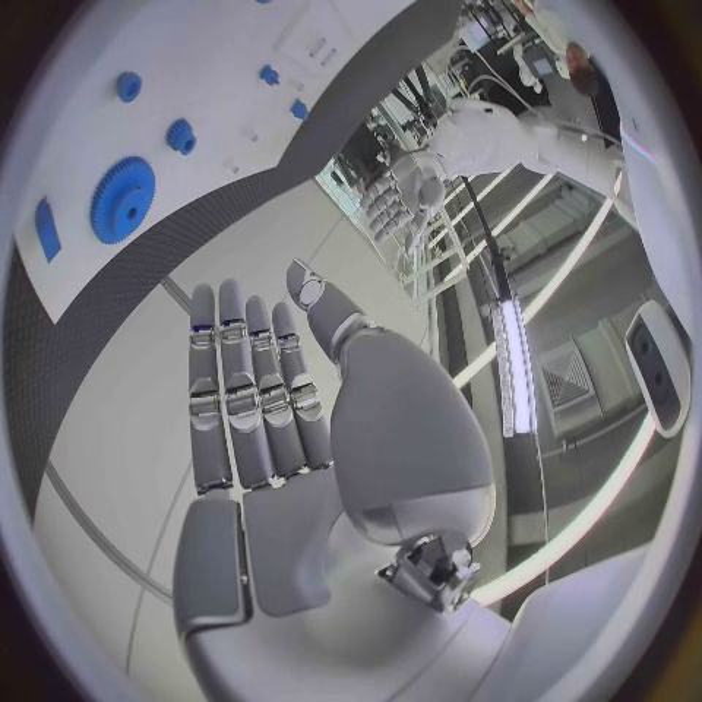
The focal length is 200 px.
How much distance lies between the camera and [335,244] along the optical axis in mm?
1335

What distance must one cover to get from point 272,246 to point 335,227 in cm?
48.1

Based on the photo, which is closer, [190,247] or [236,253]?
[190,247]

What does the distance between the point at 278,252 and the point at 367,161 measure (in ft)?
3.777

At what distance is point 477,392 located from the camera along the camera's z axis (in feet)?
7.237

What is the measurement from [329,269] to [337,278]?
7.2 cm

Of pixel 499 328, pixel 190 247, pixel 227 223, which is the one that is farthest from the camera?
pixel 499 328

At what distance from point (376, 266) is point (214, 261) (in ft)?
3.455

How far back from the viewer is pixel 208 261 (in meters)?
0.813

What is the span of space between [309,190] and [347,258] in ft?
1.542

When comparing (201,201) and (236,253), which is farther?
(236,253)

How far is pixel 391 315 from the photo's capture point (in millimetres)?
1462

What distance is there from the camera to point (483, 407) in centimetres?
207.0

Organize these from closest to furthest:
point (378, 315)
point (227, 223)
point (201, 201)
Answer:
point (201, 201) < point (227, 223) < point (378, 315)

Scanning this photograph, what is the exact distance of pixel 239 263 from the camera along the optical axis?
3.148 feet

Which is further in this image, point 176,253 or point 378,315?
point 378,315

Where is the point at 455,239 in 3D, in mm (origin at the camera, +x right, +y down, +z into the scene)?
(801, -659, 1226)

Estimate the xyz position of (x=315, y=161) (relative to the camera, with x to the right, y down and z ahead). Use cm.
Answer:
(-9.5, -48.1, 51.2)

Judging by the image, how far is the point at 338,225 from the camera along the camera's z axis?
4.350ft

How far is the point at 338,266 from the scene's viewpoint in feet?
4.440

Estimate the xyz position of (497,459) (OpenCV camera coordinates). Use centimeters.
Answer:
(169.6, 96.1, 170.1)

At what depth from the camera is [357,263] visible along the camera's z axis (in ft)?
4.479

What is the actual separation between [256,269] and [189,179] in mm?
993
